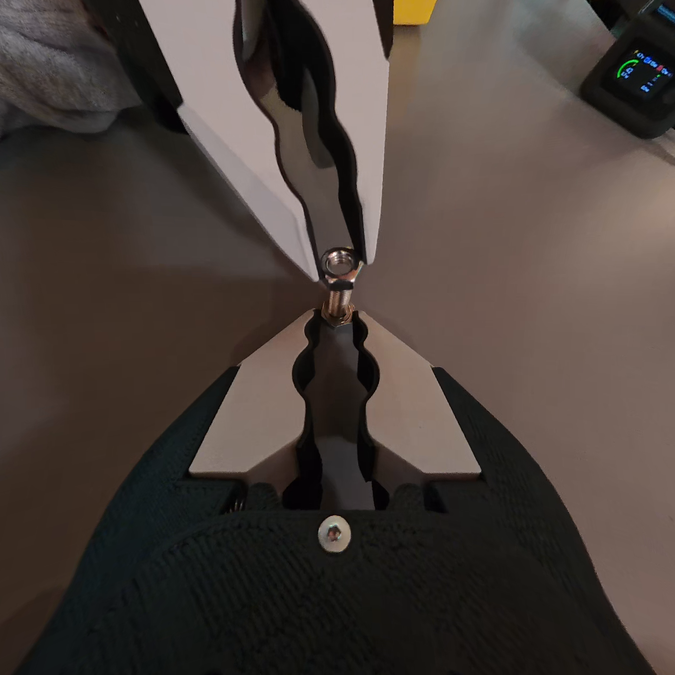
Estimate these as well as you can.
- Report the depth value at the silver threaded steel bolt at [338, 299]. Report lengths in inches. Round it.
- 5 inches or so.
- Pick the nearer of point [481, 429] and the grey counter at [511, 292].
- Pretty sure it's point [481, 429].
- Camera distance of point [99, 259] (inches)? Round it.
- Looks like 6 inches.
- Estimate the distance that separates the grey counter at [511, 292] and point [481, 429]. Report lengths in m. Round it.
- ~0.13 metres
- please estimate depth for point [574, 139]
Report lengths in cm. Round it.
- It's roughly 22 centimetres from the lens.
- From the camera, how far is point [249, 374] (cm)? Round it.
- Maybe 9 centimetres.
